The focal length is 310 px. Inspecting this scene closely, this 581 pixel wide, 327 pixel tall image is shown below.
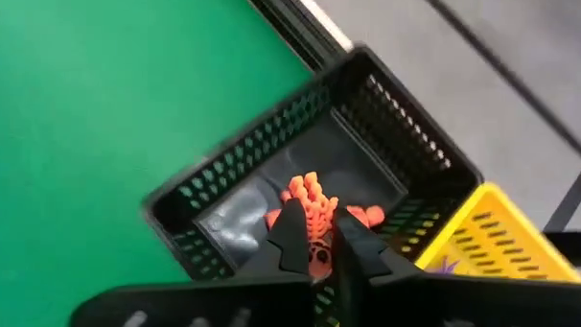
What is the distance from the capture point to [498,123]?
875mm

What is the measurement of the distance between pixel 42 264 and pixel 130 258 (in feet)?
0.170

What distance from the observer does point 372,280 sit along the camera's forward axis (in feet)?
0.197

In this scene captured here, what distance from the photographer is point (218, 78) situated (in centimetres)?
25.6

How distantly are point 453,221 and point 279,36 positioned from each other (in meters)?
0.202

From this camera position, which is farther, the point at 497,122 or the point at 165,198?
the point at 497,122

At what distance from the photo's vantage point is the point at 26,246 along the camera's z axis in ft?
0.628

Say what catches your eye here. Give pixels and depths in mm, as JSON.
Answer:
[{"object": "black basket", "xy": [267, 187], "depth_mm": 211}]

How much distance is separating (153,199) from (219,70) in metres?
0.150

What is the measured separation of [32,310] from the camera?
0.596 feet

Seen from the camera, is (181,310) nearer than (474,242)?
Yes

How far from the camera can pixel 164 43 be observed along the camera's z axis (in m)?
0.258

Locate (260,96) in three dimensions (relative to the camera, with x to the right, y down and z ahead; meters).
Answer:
(-0.025, -0.055, 0.257)

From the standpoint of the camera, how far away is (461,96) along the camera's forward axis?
87.6cm

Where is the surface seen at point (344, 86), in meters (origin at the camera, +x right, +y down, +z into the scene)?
(0.037, -0.052, 0.213)

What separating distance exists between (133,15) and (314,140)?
188mm

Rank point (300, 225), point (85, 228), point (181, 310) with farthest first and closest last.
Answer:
point (85, 228)
point (300, 225)
point (181, 310)

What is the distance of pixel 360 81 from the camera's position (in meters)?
0.204
